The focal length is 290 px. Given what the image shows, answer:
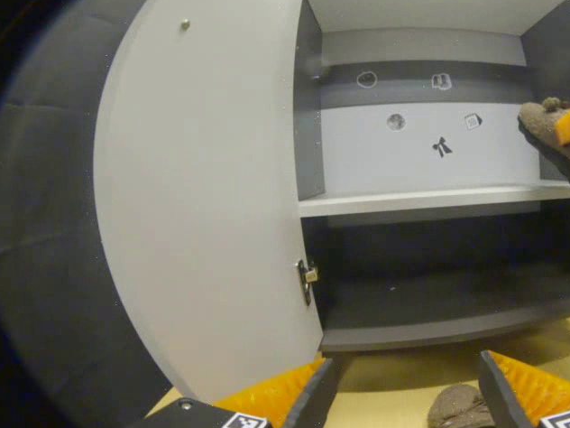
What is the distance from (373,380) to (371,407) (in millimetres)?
68

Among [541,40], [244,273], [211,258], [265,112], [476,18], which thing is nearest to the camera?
[211,258]

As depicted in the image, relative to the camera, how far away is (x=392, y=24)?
52.4 centimetres

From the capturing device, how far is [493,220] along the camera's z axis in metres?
0.51

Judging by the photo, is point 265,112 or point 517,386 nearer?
point 517,386

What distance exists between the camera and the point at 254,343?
21.3cm

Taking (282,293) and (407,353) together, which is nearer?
(282,293)

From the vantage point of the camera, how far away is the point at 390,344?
1.053ft

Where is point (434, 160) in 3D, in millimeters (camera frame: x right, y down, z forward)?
(317, -137, 555)

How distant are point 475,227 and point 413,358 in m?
0.35

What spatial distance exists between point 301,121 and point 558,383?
0.49 meters

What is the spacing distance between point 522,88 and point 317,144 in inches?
20.42

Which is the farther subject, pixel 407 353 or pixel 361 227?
pixel 361 227

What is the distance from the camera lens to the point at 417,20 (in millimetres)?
483

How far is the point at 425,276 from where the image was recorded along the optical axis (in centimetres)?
50.0

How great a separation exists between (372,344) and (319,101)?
55.0cm

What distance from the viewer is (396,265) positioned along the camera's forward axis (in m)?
0.58

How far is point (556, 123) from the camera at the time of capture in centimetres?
18.9

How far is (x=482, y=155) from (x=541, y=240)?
0.903 feet

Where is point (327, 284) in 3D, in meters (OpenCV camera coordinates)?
(0.073, 0.146, 0.510)

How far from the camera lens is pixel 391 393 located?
0.34 meters

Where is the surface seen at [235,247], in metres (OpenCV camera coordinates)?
(-0.038, 0.028, 0.216)

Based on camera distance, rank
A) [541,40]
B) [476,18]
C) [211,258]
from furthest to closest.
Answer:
1. [476,18]
2. [541,40]
3. [211,258]
